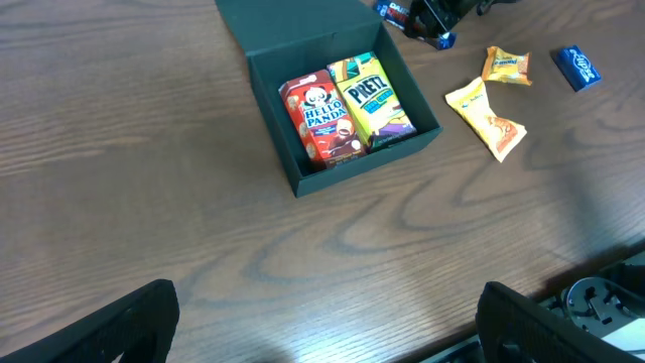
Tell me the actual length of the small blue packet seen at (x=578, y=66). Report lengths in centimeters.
About 8.2 centimeters
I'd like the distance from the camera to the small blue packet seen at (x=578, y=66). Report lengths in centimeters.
About 55.0 centimeters
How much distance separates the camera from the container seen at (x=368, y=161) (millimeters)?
About 416 millimeters
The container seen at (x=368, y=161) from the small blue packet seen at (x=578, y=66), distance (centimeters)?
About 43.5 centimeters
